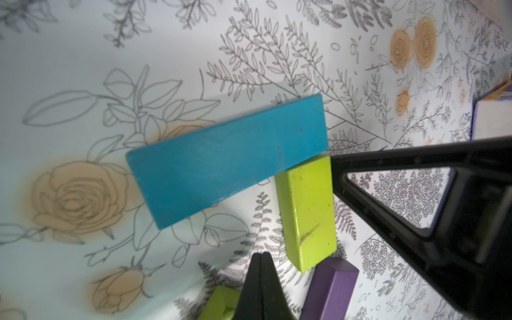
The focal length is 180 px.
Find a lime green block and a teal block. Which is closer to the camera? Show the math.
Lime green block: at (306, 210), depth ≈ 9.8 cm
Teal block: at (227, 160), depth ≈ 7.4 cm
Compare the depths: 7.4 < 9.8
Answer: teal block
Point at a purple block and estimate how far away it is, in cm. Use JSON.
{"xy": [329, 291], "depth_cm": 11.8}
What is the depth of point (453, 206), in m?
0.073
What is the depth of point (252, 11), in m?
0.085
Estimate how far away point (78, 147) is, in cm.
6.4
